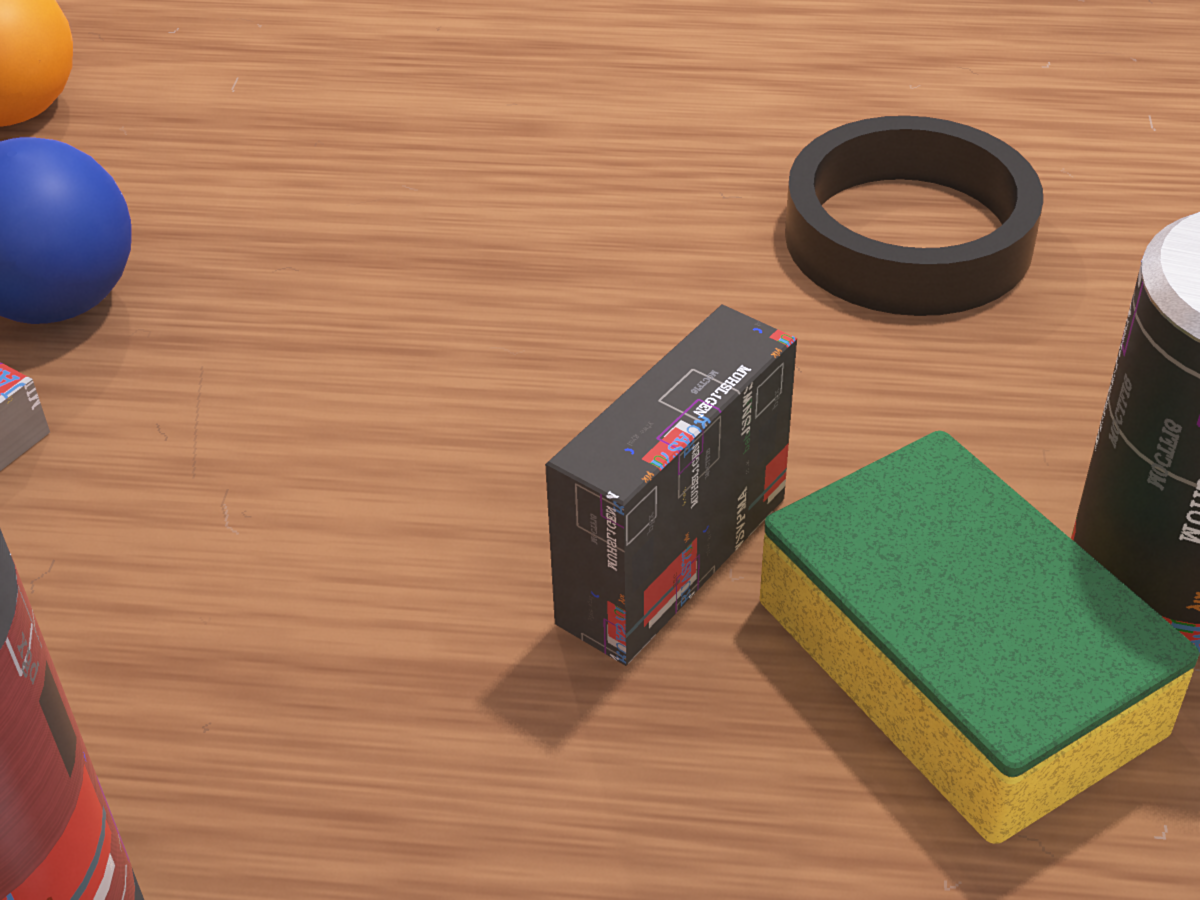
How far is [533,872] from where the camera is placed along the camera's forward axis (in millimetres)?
461

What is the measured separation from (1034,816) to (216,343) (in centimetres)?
33.2

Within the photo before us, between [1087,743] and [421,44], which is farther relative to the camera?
[421,44]

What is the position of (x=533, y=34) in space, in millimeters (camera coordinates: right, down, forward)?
(-30, -188, 771)

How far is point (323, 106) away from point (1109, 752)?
17.15 inches

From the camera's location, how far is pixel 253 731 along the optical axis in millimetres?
496

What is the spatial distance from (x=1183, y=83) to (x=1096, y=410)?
0.219 m

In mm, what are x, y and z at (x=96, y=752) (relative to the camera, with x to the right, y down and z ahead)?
(-145, 87, 492)

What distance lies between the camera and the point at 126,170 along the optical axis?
700mm

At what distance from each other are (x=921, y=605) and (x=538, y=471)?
0.150 metres

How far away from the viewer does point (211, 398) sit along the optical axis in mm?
600

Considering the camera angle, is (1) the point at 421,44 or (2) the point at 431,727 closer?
(2) the point at 431,727

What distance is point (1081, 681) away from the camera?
1.495 ft

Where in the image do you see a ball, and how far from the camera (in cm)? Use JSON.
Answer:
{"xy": [57, 231], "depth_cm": 58.8}

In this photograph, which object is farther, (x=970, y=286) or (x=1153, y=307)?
(x=970, y=286)

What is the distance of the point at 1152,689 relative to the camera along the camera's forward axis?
45.7 cm

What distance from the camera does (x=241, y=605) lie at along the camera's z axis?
531 millimetres

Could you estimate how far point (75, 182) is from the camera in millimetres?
594
